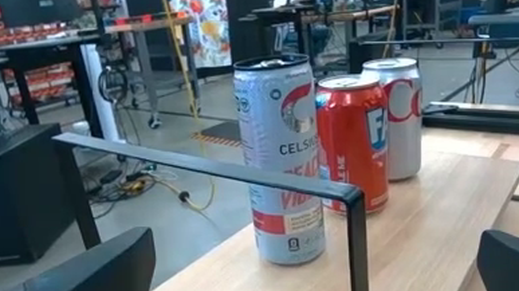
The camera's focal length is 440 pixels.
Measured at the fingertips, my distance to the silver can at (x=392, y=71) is 36.1cm.
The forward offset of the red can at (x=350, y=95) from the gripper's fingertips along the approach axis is 28.0cm.
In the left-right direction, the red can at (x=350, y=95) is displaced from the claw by 5.1cm to the right.
